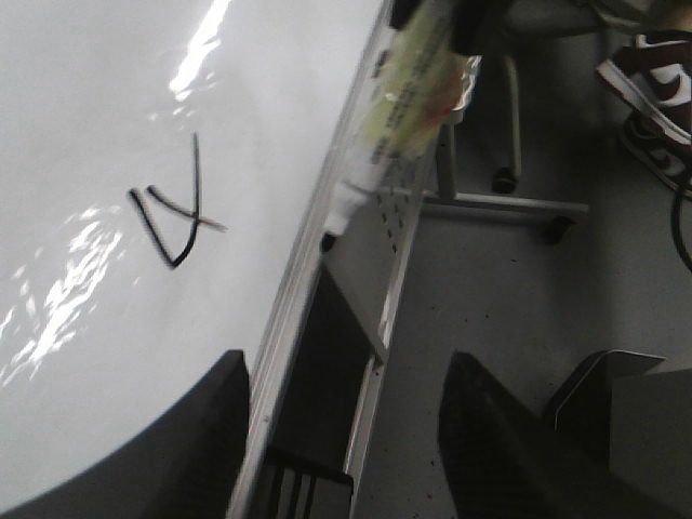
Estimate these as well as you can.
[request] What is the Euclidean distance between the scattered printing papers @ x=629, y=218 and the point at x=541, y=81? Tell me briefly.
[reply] No scattered printing papers in view, so I can't say.
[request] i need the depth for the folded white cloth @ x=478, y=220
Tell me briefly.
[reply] There isn't a folded white cloth in this view.
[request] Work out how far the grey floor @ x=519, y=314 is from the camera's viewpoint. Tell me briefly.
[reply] Seen from the camera, the grey floor @ x=519, y=314 lies at a depth of 43.6 inches.
